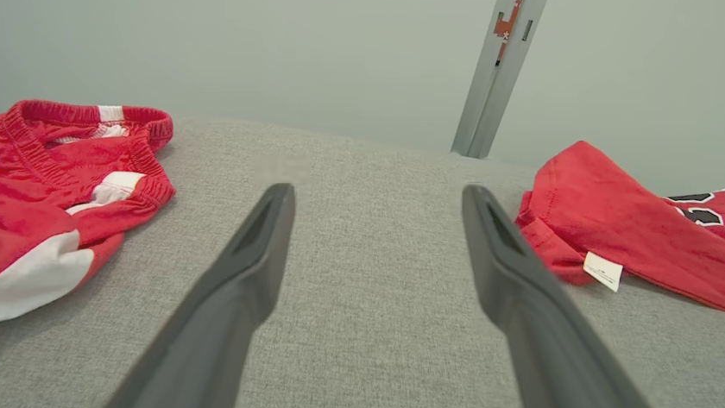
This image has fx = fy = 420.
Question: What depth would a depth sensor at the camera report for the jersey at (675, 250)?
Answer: Along the camera's viewing axis, the jersey at (675, 250) is 31.8 cm out.

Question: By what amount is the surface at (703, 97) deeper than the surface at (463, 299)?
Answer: From the viewpoint, the surface at (703, 97) is farther than the surface at (463, 299) by approximately 45.9 cm.

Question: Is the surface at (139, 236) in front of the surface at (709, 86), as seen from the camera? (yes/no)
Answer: Yes.

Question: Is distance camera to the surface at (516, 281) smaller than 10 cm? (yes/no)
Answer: Yes.

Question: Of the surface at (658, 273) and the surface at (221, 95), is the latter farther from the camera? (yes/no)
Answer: Yes.

